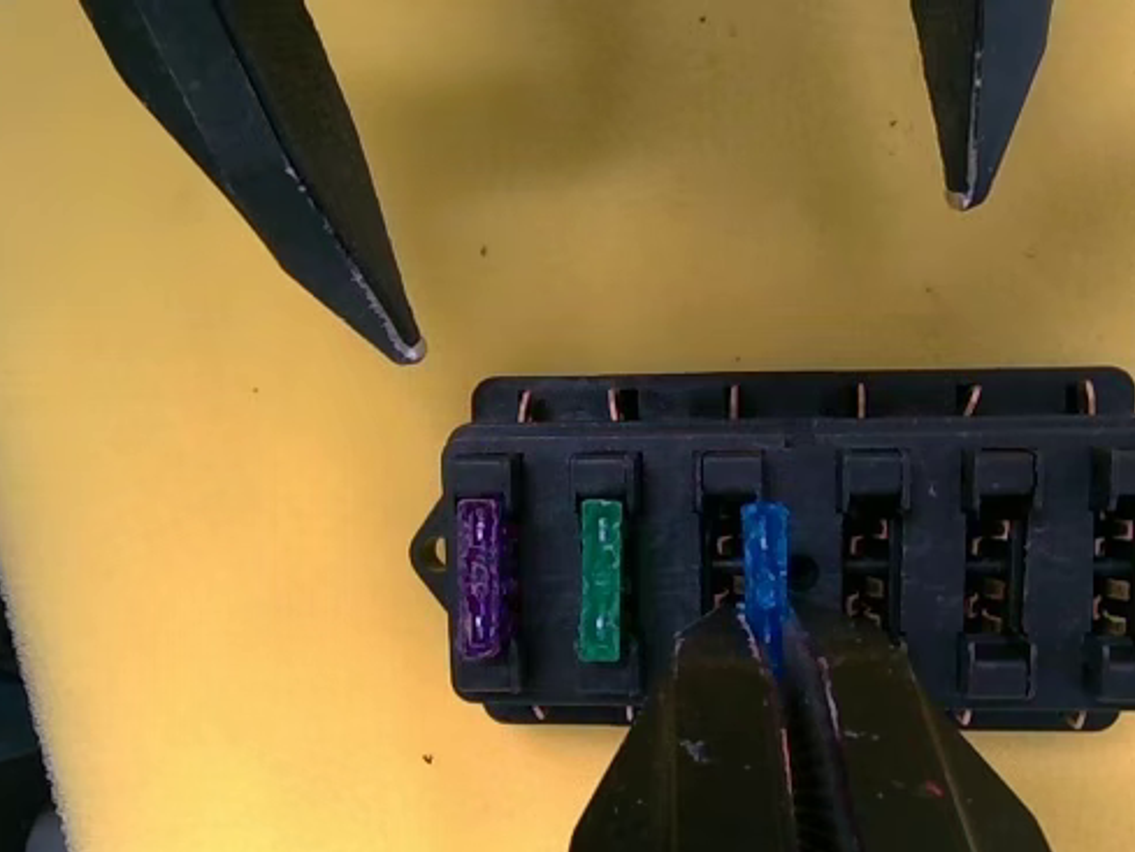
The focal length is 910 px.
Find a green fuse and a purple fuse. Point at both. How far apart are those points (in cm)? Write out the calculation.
Green fuse: pixel (604, 579), depth ≈ 11.2 cm
Purple fuse: pixel (481, 574), depth ≈ 11.3 cm
Offset in the image plane ≈ 1.5 cm
Depth offset = 11.3 - 11.2 = 0.1 cm
Distance = √(offset in the image plane² + depth offset²) = √(1.5² + 0.1²) = 1.5 cm
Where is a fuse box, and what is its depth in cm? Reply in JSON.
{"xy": [801, 569], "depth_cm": 11.1}
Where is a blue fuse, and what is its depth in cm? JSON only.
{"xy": [760, 551], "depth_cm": 10.8}
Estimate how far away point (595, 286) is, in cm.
12.9
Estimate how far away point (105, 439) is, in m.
0.138
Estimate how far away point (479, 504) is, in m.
0.113
